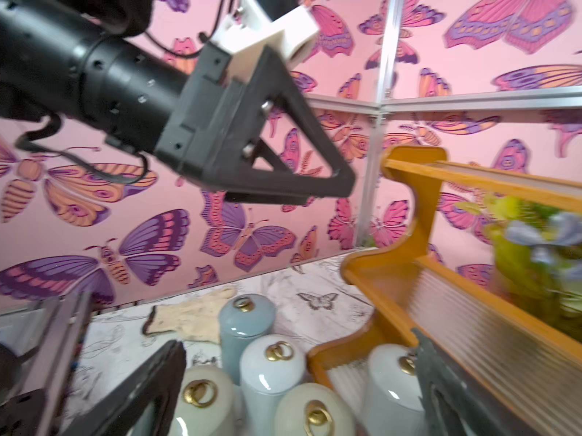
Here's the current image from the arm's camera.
Input: Is the shelf located at [446, 286] farther from the camera than the beige rag located at [188, 320]?
Output: No
Input: The point at [96, 325]: more than 30 centimeters from the lens or not?
Output: Yes
Input: The point at [151, 296]: more than 20 centimeters from the lens or not?
Output: Yes
Input: How far into the scene is the point at [38, 238], counting from the camera?
Output: About 44.5 centimeters
Input: Depth estimate for the point at [306, 278], please.
Output: About 59.3 centimeters
